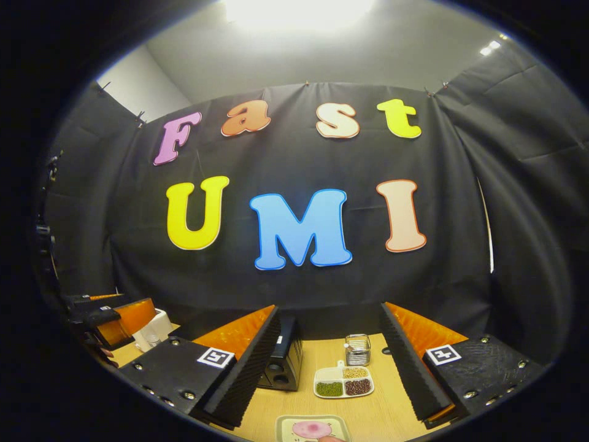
Give the depth of the surface at 304,345 relative to the camera.
Answer:
Close to 60.1 centimeters.
I need to know: is the surface at 181,181 over 200 centimeters from the camera? (Y/N)
Answer:
N
Of the surface at 297,327 and the oven located at 283,362, which is a longer way from the camera?
Answer:
The surface at 297,327 is more distant.
I need the actual distance from the oven located at 283,362 to the surface at 315,318, not the on-screen one.
Answer:
~34.1 centimeters
In this image, is the surface at 315,318 over 200 centimeters away from the camera? (Y/N)
Answer:
N
Let me know whether the surface at 365,232 is farther from the camera than 120 centimeters. (Y/N)
Answer:
N
